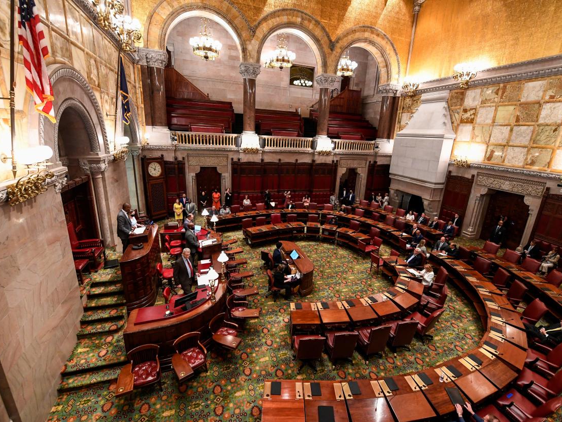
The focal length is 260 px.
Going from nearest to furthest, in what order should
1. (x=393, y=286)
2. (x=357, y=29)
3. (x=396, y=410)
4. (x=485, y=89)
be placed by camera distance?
1. (x=396, y=410)
2. (x=393, y=286)
3. (x=485, y=89)
4. (x=357, y=29)

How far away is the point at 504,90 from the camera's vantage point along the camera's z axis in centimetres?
1183

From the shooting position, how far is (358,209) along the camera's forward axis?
14.7 m

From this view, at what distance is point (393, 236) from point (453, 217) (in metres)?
4.90

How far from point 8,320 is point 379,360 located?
721cm

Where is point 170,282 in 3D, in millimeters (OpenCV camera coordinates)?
(-3535, 2296, 8726)

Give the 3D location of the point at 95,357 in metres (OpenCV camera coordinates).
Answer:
(-4.05, 3.21, 6.02)

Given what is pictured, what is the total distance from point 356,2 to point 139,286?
61.9 ft

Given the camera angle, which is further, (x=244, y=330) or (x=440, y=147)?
(x=440, y=147)

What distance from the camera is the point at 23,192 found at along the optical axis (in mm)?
4535

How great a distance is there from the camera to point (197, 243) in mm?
9003

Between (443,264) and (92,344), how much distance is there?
37.1 ft

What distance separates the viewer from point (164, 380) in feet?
19.0

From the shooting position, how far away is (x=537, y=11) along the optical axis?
34.1 ft

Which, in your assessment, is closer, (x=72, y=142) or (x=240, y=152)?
(x=72, y=142)

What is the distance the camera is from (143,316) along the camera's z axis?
6.01 m

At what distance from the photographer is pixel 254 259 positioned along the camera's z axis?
432 inches

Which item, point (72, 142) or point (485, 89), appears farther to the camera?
point (485, 89)

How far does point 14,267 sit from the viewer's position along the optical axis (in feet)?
14.9

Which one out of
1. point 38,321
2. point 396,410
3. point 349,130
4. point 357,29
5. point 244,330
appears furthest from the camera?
point 349,130

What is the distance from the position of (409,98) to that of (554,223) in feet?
36.4

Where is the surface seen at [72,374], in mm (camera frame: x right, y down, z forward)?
(-4301, 3382, 5717)

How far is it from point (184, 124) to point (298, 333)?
14.2 m
